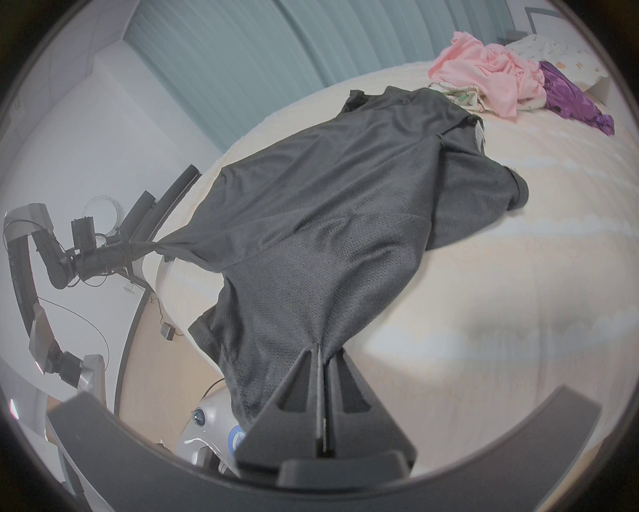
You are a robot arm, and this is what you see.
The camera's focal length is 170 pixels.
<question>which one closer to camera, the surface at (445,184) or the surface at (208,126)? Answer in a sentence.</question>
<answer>It's the surface at (445,184).</answer>
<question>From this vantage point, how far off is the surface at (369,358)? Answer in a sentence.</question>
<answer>It's roughly 0.081 m from the lens.</answer>
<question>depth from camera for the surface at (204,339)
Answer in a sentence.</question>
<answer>It's 0.124 m away.</answer>
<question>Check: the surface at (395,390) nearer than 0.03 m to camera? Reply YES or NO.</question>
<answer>NO.</answer>
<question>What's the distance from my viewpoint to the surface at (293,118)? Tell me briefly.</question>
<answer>0.546 m.</answer>
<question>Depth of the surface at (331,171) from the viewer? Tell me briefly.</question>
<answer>Around 0.176 m.</answer>
